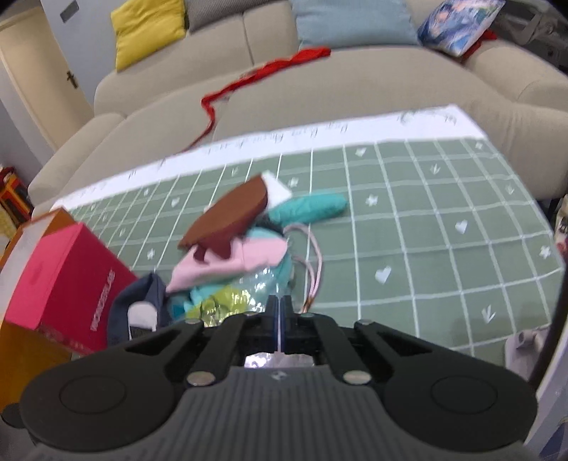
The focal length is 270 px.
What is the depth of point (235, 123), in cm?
53.4
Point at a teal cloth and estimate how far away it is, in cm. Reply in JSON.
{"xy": [318, 207], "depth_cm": 26.8}
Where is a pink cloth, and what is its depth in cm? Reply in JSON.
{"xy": [251, 255], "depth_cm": 21.1}
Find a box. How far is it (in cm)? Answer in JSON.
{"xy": [70, 282], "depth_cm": 17.6}
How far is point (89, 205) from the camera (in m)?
0.50
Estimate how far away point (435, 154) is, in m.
0.30
